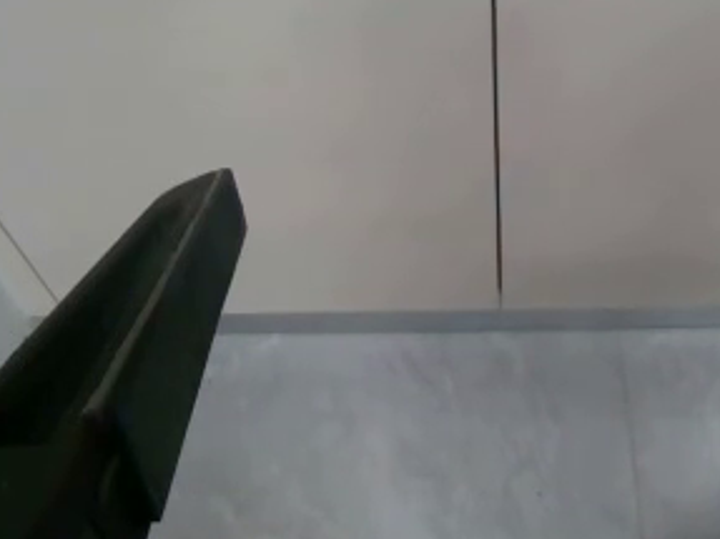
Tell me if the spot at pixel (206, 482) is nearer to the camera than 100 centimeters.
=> Yes.
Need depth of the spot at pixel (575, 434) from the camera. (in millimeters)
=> Around 726 millimeters.
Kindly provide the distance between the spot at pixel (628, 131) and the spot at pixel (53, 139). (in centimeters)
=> Around 37.7 centimeters.
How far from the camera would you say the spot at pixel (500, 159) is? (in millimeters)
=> Around 559 millimeters.
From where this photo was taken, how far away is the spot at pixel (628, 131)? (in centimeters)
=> Around 53.1 centimeters.
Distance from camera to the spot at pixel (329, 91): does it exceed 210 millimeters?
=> Yes.
